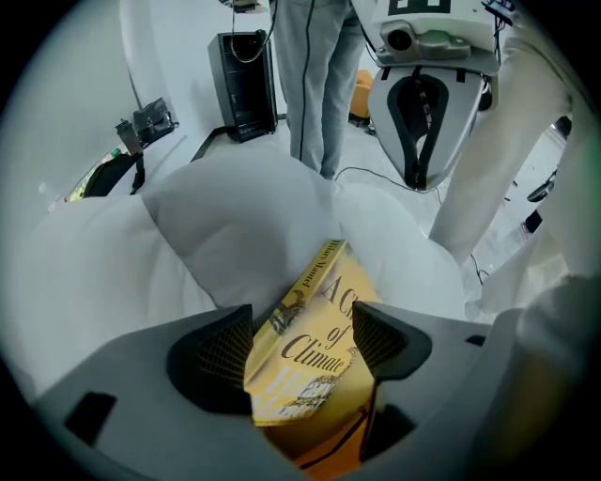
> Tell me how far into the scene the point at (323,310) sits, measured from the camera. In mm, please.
143 mm.
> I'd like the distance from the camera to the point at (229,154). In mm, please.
150 mm.
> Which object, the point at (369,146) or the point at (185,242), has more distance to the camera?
The point at (369,146).
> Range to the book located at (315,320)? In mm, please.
137 mm.
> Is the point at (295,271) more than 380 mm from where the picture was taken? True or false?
False.
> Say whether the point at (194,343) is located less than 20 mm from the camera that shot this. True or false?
False.
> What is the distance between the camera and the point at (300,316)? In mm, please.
128 mm.
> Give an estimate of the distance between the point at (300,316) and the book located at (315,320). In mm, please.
21 mm.
